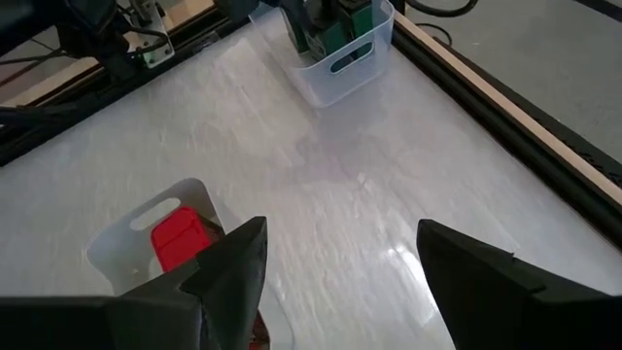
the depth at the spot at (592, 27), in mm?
The camera is 1396 millimetres from the spot at (592, 27).

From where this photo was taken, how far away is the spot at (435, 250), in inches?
Maybe 3.7 inches.

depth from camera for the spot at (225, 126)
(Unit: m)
Maybe 0.455 metres.

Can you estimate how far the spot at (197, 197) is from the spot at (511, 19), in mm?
1804 millimetres

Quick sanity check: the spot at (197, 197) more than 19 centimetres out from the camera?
yes

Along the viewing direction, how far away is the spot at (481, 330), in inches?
2.9 inches or so.

